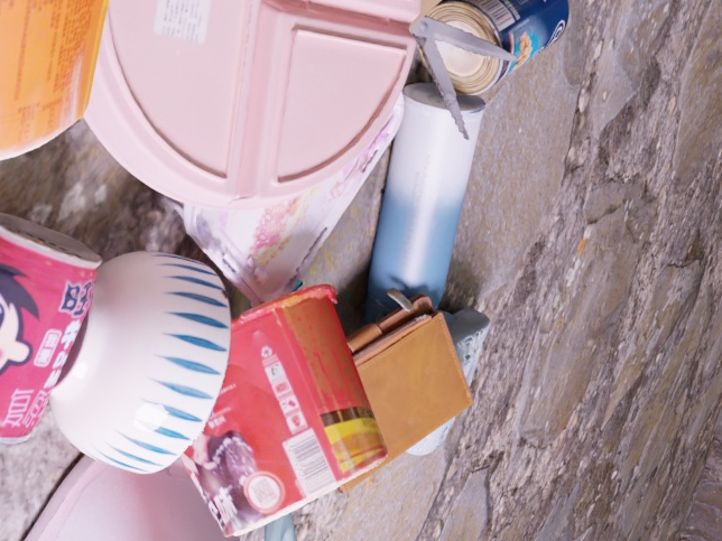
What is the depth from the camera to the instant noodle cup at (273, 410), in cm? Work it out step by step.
Opposite edges: (237, 317), (310, 502)
True size across the line of sight ~ 12.0 cm
Size in the image = sqrt((310 - 237)**2 + (502 - 317)**2) = 199 px
Focal length ~ 1030 px
Depth = focal length * true size / size in the image = 1030 * 12.0 / 199 = 62.1 cm
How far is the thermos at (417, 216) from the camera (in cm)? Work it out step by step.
Opposite edges: (431, 82), (379, 321)
True size across the line of sight ~ 19.4 cm
Size in the image = sqrt((431 - 379)**2 + (321 - 82)**2) = 245 px
Depth = focal length * true size / size in the image = 1030 * 19.4 / 245 = 81.6 cm
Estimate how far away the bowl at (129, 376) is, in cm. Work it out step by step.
Opposite edges: (186, 257), (108, 465)
True size across the line of sight ~ 11.6 cm
Size in the image = sqrt((186 - 108)**2 + (465 - 257)**2) = 222 px
Depth = focal length * true size / size in the image = 1030 * 11.6 / 222 = 53.8 cm
